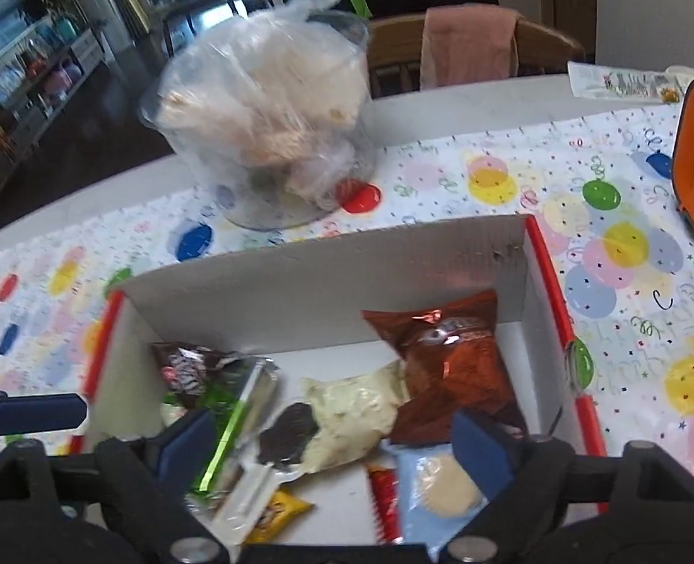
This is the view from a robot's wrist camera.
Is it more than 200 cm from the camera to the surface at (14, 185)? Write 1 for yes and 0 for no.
1
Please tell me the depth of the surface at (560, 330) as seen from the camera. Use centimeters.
21.0
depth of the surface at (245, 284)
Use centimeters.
30.8
